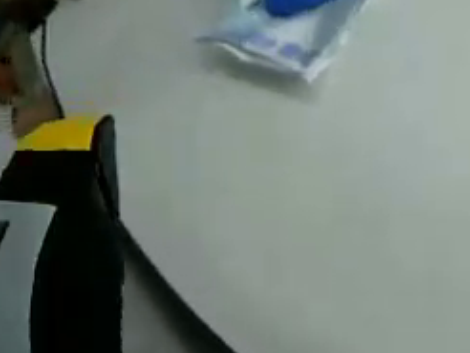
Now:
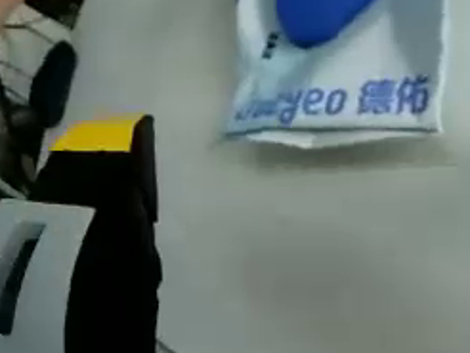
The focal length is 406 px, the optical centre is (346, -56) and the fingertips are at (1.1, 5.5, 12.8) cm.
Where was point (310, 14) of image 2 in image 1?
out of view
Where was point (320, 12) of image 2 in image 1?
out of view
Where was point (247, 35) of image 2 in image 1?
out of view
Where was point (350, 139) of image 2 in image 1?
[266, 64]
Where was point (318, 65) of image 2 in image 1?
[271, 25]
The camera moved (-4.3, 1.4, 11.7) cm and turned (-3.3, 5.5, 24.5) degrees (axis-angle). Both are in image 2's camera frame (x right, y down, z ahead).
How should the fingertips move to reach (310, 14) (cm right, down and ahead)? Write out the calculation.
In image 1: out of view, so can't triangulate
Depth by eye ~ 18.6 cm
Right of the camera = (x - centre x) * depth / focal length = (310 - 346) * 18.6 / 406 = -1.6 cm
Down from the camera = (y - centre y) * depth / focal length = (14 - (-56)) * 18.6 / 406 = 3.2 cm
From the fingertips = (right, down, depth) - fingertips = (-1.6, 3.2, 18.6) - (1.1, 5.5, 12.8) = (-2.7, -2.3, 5.8) cm
Between the fingers? no
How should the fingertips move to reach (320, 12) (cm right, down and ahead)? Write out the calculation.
In image 1: out of view, so can't triangulate
Depth by eye ~ 18.3 cm
Right of the camera = (x - centre x) * depth / focal length = (320 - 346) * 18.3 / 406 = -1.2 cm
Down from the camera = (y - centre y) * depth / focal length = (12 - (-56)) * 18.3 / 406 = 3.1 cm
From the fingertips = (right, down, depth) - fingertips = (-1.2, 3.1, 18.3) - (1.1, 5.5, 12.8) = (-2.3, -2.4, 5.5) cm
Between the fingers? no
